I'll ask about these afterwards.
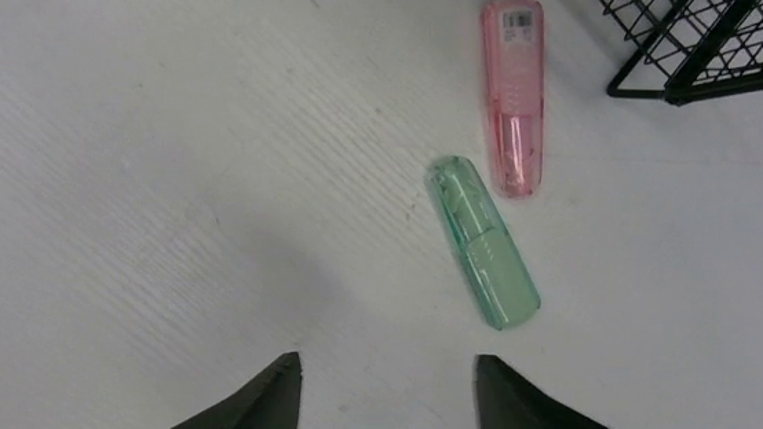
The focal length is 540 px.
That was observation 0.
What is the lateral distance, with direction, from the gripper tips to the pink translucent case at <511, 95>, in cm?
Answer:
5.4cm to the right.
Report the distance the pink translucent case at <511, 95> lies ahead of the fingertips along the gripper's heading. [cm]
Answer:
Around 13.5cm.
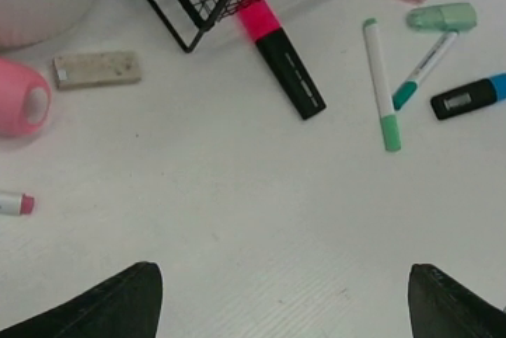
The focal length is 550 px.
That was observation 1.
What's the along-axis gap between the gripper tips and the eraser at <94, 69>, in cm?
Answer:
Around 21.8cm.
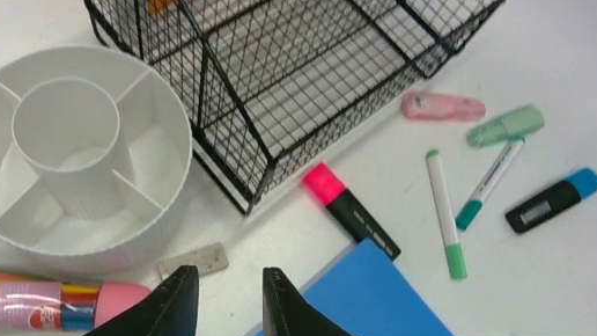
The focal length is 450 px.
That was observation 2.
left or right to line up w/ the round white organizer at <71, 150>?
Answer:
Left.
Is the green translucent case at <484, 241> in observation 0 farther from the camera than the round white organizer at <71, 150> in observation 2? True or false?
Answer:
False.
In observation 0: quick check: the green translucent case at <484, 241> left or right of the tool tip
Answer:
Right.
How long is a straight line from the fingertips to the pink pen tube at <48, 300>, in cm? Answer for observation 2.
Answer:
Around 20.7cm.
